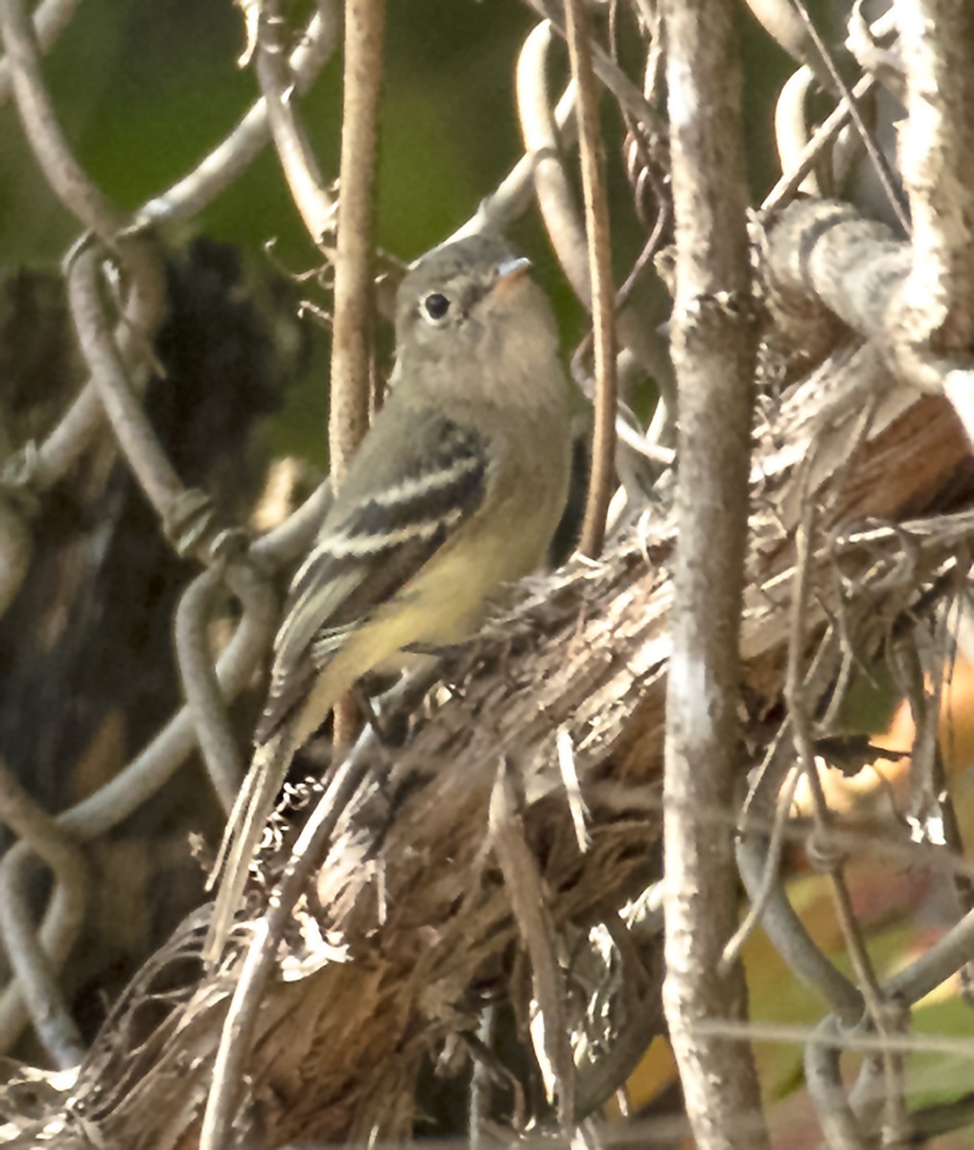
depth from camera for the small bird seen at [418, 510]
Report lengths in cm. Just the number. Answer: 33.1
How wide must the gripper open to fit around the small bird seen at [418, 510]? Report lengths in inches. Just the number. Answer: 1.4
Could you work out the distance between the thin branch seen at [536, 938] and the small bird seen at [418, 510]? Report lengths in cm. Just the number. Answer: 9.5
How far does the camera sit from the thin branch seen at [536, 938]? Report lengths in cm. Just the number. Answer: 26.2
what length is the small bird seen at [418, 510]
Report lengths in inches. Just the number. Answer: 5.3
